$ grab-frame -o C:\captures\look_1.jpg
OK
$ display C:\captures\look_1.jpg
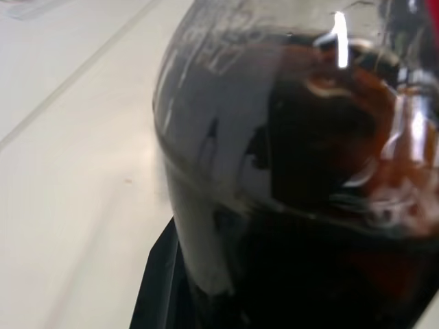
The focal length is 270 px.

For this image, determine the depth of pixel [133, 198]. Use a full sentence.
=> Relative to the camera, pixel [133, 198] sits at a depth of 8.4 inches.
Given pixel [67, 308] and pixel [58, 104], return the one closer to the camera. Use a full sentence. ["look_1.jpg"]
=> Measured from the camera, the closer of pixel [67, 308] and pixel [58, 104] is pixel [67, 308].
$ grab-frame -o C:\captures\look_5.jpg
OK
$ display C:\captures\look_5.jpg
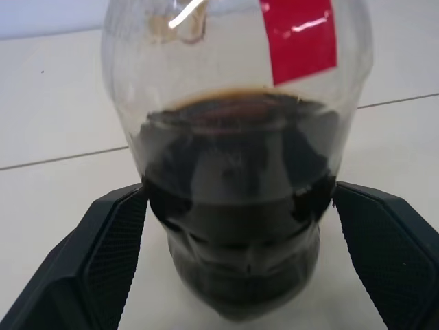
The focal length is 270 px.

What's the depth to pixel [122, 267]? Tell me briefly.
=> Pixel [122, 267] appears at a camera distance of 2.9 inches.
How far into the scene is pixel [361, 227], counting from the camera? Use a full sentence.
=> In this image, the depth of pixel [361, 227] is roughly 3.2 inches.
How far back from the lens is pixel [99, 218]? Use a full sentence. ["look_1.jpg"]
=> From where the picture was taken, pixel [99, 218] is about 8.0 inches away.
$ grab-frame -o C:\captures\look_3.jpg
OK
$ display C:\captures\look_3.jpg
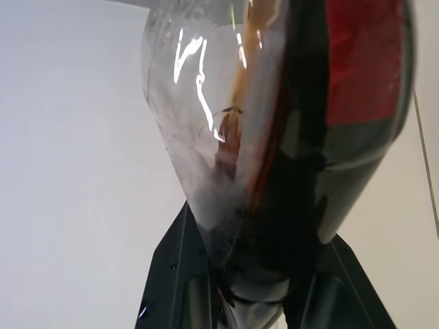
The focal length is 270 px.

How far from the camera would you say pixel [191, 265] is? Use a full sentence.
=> As far as I can tell, pixel [191, 265] is 2.4 inches from the camera.
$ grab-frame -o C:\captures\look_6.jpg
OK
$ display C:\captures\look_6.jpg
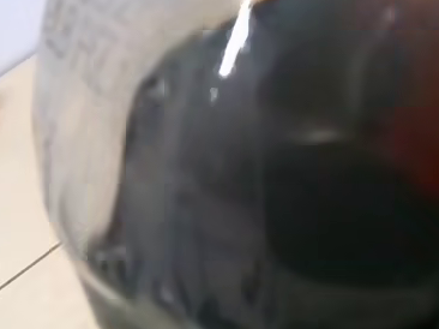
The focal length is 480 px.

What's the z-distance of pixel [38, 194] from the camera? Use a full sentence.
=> From the viewpoint of this photo, pixel [38, 194] is 13.1 inches away.
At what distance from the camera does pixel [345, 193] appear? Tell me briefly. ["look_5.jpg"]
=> The depth at pixel [345, 193] is 3.5 inches.
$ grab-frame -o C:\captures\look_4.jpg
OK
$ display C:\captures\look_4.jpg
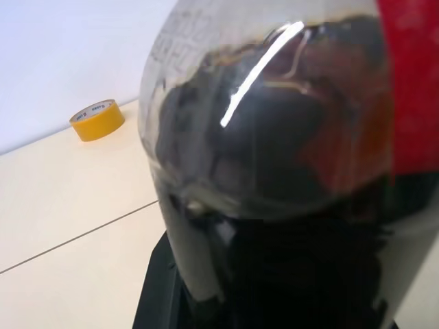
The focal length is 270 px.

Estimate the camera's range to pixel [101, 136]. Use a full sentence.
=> Seen from the camera, pixel [101, 136] lies at a depth of 19.4 inches.
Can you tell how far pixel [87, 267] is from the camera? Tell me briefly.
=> The picture puts pixel [87, 267] at a depth of 9.5 inches.
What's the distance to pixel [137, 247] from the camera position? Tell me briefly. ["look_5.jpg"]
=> The picture puts pixel [137, 247] at a depth of 3.3 inches.
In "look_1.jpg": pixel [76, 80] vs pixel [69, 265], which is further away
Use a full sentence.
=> Of pixel [76, 80] and pixel [69, 265], the one farther from the camera is pixel [76, 80].
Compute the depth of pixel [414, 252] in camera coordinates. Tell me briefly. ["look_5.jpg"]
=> Pixel [414, 252] is at a depth of 2.4 inches.
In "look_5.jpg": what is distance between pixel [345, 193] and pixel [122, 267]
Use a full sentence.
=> In the real scene, pixel [345, 193] and pixel [122, 267] are separated by 2.8 inches, point to point.
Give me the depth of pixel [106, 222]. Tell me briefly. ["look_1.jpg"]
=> The camera is separated from pixel [106, 222] by 8.0 inches.
